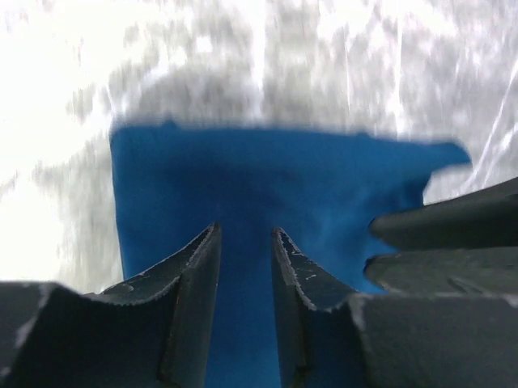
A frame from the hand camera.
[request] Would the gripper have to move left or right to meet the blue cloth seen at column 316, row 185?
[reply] right
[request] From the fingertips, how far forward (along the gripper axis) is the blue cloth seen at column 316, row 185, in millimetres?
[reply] 48 mm
